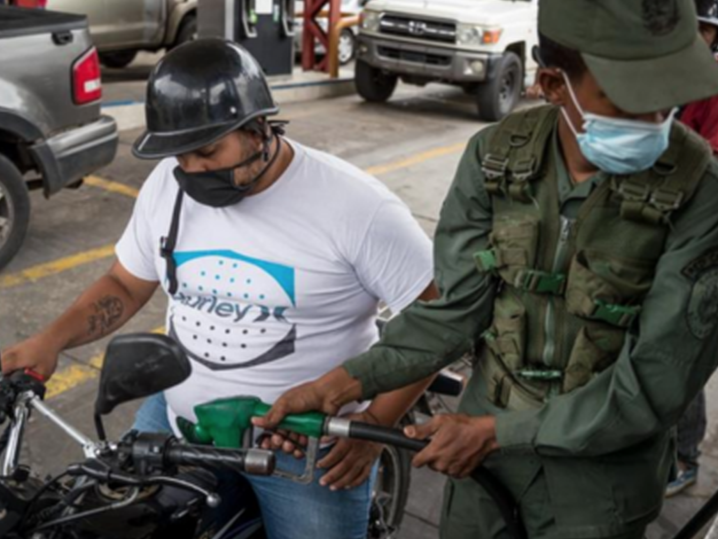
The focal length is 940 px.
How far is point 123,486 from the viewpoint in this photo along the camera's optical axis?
5.98ft

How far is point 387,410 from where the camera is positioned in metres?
2.26

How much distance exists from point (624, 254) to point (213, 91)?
3.11 feet

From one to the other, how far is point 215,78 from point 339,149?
755 centimetres

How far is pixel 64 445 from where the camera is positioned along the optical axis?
3.92 m

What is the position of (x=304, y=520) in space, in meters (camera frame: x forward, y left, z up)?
(2.28, 0.13, -0.61)

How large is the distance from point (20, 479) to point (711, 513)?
5.81 feet

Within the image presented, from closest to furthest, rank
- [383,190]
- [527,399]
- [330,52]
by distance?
[527,399] < [383,190] < [330,52]

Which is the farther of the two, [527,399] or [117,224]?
[117,224]

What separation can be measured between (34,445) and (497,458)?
2.51m

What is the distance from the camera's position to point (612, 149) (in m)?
1.73

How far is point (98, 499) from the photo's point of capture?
1.88 m

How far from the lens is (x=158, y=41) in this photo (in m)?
12.8

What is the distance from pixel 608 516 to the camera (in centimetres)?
193

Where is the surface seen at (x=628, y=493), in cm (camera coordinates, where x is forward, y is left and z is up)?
(194, -55, -45)

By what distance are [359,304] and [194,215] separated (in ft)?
1.55

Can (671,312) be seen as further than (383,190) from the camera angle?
No

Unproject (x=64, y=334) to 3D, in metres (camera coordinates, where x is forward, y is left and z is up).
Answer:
(2.39, 0.76, -0.17)

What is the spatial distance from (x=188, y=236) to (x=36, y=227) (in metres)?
4.57

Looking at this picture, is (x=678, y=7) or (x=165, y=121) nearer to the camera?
(x=678, y=7)

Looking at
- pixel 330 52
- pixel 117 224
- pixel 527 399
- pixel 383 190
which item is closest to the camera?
pixel 527 399

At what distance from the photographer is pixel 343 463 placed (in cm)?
219

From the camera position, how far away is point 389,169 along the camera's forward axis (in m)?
8.95
